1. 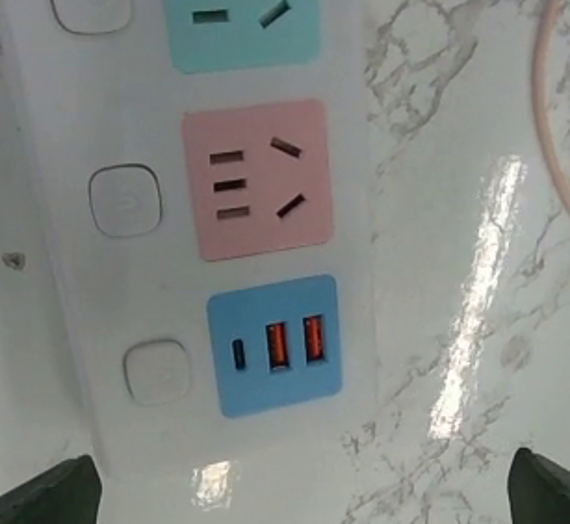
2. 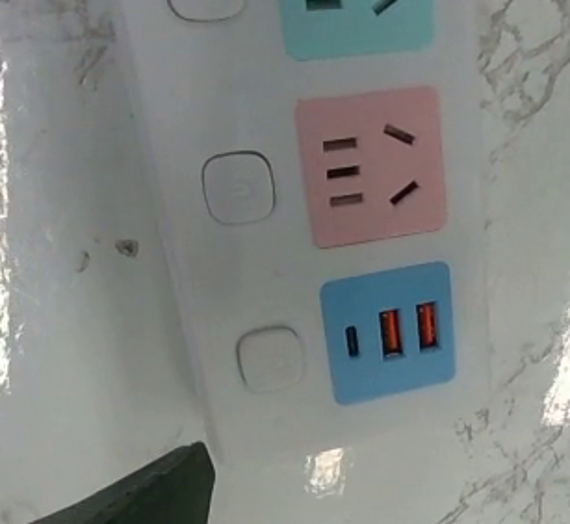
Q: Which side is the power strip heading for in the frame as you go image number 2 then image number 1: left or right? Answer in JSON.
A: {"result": "left"}
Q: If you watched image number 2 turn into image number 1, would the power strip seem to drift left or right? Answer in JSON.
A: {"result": "left"}
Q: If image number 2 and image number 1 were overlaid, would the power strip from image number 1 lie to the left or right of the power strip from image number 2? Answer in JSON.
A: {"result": "left"}
